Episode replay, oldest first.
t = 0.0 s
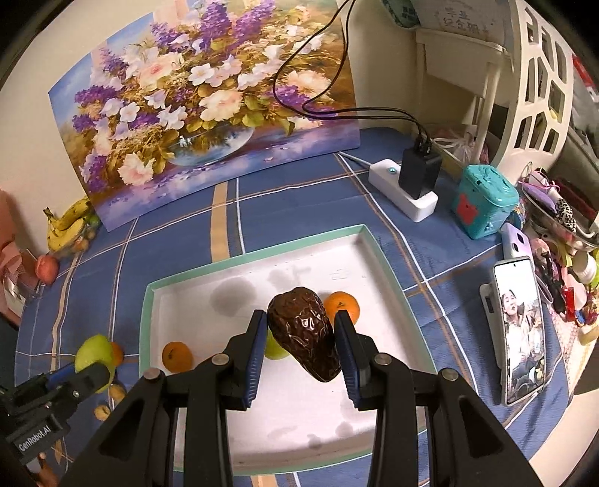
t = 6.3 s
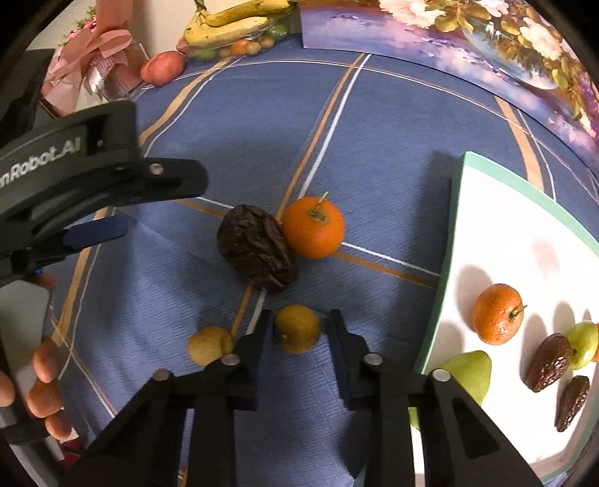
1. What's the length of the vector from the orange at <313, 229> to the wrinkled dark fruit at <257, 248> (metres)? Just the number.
0.030
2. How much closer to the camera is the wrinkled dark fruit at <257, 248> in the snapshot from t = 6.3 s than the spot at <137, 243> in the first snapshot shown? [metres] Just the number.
0.229
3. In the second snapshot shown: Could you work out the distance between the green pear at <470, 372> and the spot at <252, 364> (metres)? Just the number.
0.099
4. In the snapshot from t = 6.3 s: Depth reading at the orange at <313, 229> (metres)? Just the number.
0.115
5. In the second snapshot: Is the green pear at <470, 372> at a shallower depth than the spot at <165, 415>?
No
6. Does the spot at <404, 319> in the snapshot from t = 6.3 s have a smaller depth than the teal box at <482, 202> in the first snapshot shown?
Yes
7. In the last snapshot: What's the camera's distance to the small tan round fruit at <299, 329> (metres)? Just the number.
0.109
